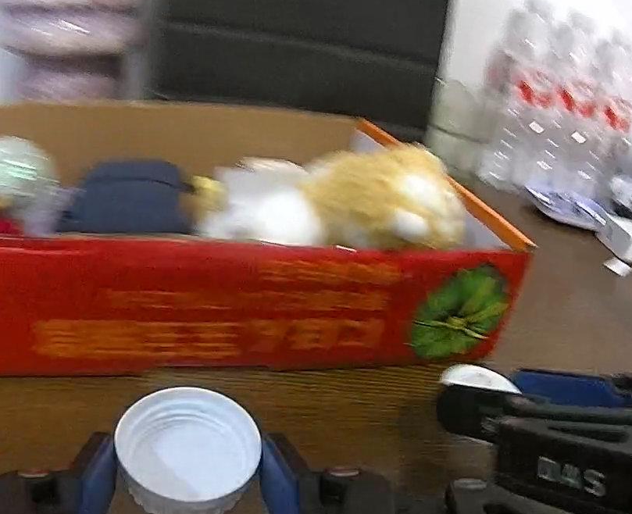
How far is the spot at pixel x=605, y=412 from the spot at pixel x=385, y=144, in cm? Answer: 30.2 centimetres
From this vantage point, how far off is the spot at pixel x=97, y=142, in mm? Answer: 399 millimetres
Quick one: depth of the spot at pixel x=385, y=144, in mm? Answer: 428 millimetres
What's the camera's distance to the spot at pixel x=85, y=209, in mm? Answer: 308 millimetres
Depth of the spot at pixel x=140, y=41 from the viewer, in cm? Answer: 53.9 centimetres
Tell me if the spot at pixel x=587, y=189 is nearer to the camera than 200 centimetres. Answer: Yes
